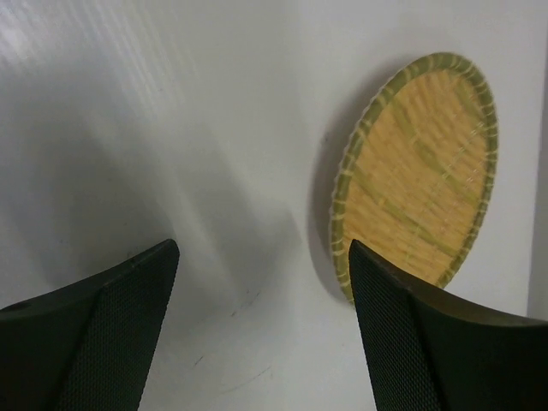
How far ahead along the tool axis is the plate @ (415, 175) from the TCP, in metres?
0.080 metres
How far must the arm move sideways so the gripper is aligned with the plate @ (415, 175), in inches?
right by 4.0 inches
